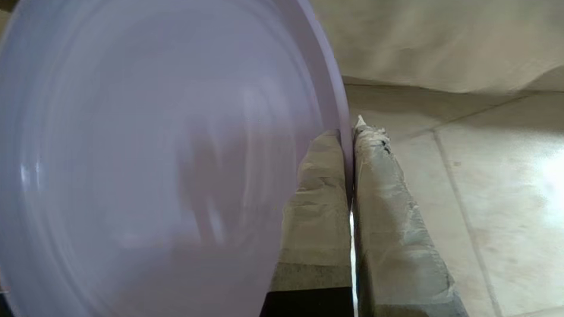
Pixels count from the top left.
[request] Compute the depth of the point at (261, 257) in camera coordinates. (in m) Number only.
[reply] 0.164
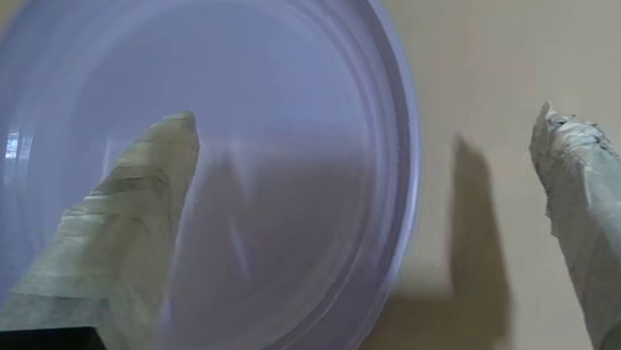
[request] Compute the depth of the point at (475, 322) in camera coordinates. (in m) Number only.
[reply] 0.174
